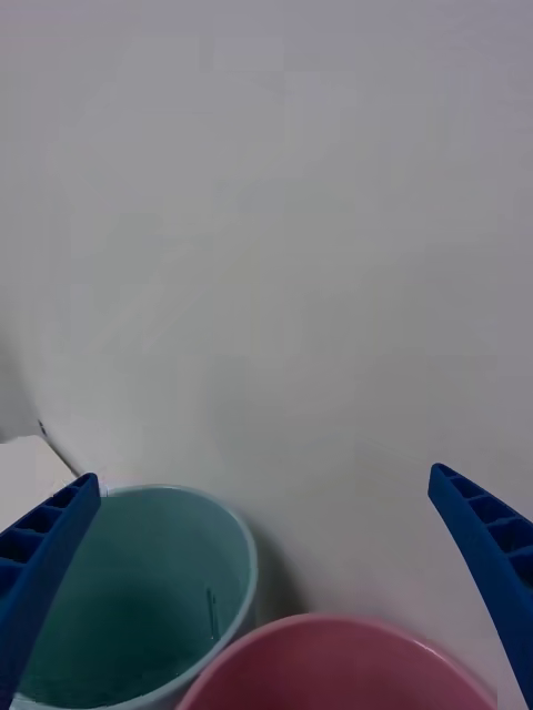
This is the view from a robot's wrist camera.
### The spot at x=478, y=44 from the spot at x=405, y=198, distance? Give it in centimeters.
approx. 5.6 cm

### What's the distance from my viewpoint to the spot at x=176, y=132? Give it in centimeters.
approx. 29.3 cm

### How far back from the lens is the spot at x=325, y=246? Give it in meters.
approx. 0.227 m

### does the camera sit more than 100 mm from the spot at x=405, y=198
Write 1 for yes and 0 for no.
1

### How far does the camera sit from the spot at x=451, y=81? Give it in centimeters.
approx. 16.2 cm

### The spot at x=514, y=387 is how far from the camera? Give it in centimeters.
approx. 17.6 cm

